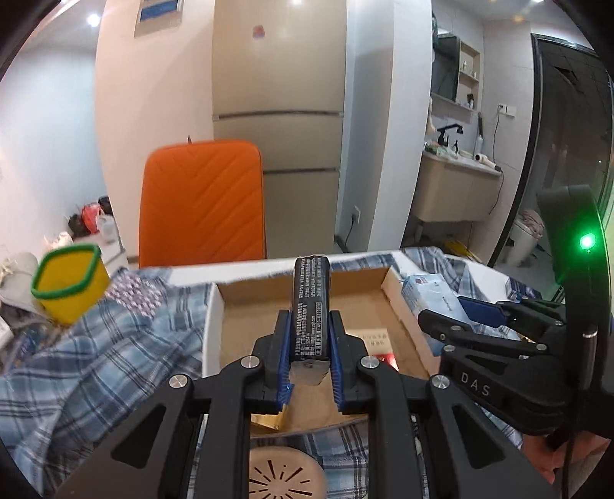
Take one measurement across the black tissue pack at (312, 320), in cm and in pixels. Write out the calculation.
Actual size: about 1.7 cm
Opposite edges: (291, 320), (327, 320)
Size in pixels = 327 - 291 = 36 px
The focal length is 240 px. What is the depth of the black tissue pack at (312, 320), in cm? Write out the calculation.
Distance = focal length * actual size / size in pixels = 240 * 1.7 / 36 = 11.3 cm
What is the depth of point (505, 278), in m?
0.37
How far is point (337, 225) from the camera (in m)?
1.74
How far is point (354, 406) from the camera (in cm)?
6.3
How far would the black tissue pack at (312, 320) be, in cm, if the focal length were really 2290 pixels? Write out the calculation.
Distance = focal length * actual size / size in pixels = 2290 * 1.7 / 36 = 108.1 cm
